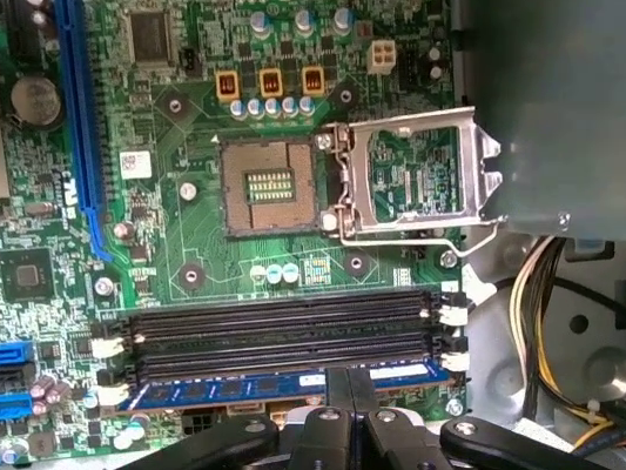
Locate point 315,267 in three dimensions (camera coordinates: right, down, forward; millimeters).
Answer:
(1, 15, 213)

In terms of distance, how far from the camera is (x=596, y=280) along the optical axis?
9.15 inches

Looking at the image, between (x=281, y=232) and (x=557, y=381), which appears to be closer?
(x=281, y=232)

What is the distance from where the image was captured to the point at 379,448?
0.325ft

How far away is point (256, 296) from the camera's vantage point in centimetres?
21.1

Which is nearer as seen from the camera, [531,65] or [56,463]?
[531,65]

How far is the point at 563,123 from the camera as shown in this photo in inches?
5.85

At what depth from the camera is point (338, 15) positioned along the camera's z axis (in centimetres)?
19.9

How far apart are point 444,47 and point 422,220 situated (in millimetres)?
80

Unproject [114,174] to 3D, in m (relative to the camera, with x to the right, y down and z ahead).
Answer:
(-0.087, -0.026, 0.205)

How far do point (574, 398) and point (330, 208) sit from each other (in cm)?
16.4

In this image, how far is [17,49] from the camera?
196mm

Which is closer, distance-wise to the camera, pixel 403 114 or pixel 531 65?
pixel 531 65

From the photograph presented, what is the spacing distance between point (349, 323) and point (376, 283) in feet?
0.074

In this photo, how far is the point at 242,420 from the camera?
0.113 m

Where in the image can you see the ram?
[291, 385]

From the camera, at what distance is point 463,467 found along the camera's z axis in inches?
3.95

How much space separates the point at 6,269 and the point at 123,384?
0.074 m
